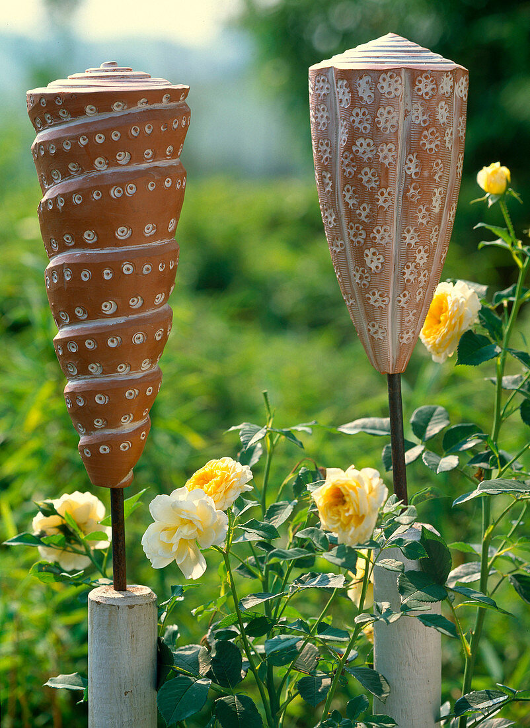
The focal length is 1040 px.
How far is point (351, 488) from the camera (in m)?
0.796
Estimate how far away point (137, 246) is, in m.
0.872
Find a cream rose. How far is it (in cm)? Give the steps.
Location: (183, 530)
Edges: (162, 568), (204, 493)
Size in the image = sqrt((204 - 162)^2 + (568 - 493)^2) = 86 px
True size ≈ 6.9 cm
Distance from the camera = focal length * true size / size in the image = 1040 * 6.9 / 86 = 83.4 cm
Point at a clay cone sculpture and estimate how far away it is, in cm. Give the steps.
Location: (109, 248)
Edges: (112, 62), (112, 487)
Size in the image = 487 - 62 = 425 px
True size ≈ 35.5 cm
Distance from the camera = focal length * true size / size in the image = 1040 * 35.5 / 425 = 86.9 cm
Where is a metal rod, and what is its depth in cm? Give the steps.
Location: (397, 437)
Edges: (392, 374), (406, 503)
Size in the image = sqrt((406 - 392)^2 + (503 - 374)^2) = 130 px
True size ≈ 12.3 cm
Distance from the camera = focal length * true size / size in the image = 1040 * 12.3 / 130 = 98.4 cm
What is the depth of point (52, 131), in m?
0.855
